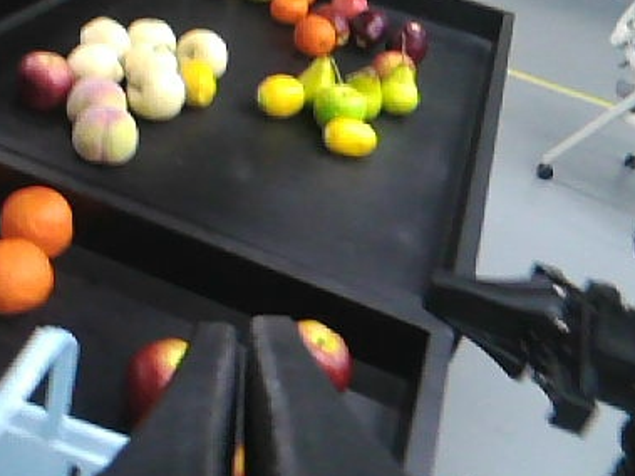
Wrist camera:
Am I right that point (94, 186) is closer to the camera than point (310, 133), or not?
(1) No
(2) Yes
(2)
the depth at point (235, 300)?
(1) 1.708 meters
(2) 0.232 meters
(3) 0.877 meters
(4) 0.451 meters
(3)
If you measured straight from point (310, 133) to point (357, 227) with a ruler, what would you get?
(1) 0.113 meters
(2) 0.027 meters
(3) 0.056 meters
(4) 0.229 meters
(4)
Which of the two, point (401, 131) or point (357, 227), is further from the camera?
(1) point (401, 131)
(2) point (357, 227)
(1)
